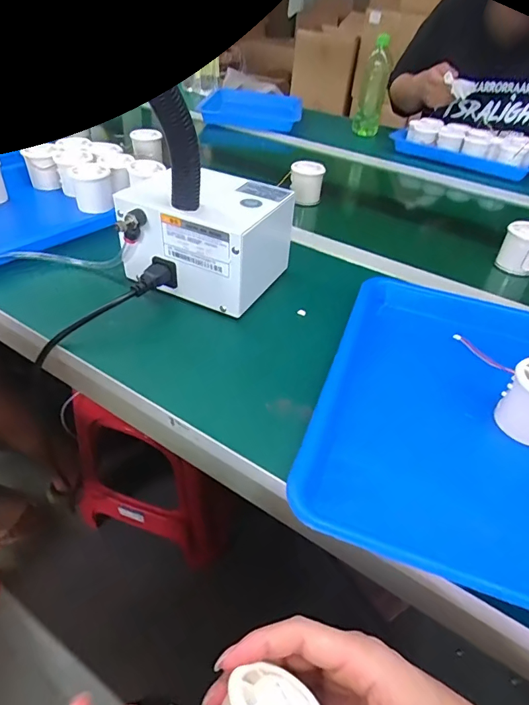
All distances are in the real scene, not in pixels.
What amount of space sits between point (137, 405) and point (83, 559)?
81.2 centimetres

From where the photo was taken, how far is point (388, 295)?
1.670ft

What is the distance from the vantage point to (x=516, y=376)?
1.208 ft

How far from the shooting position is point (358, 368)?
416 millimetres

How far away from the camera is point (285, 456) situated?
13.88 inches

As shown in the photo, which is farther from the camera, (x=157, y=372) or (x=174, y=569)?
(x=174, y=569)

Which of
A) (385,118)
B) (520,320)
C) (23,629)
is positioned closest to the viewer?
(520,320)

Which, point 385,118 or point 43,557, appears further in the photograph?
point 385,118

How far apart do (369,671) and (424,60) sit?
4.753 ft

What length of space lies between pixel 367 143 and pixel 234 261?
913 mm

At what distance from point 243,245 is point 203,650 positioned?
0.937m

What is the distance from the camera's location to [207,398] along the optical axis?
0.406 m

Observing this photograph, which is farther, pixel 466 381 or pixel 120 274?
pixel 120 274

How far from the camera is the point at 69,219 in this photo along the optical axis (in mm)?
693

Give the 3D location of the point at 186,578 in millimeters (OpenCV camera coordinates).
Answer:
(-181, 526, 1018)

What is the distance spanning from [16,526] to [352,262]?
94.1 cm

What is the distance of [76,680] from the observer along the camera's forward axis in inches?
32.95

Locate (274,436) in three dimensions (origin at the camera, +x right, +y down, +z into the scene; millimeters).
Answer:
(8, 71, 366)

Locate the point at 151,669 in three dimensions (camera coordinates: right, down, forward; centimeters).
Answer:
(-24.7, 69.2, 95.4)

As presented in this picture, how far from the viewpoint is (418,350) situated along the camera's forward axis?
479 millimetres

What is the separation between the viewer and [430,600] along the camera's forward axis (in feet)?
1.003

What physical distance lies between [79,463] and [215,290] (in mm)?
670

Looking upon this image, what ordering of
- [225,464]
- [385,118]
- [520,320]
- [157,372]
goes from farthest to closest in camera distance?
[385,118]
[520,320]
[157,372]
[225,464]
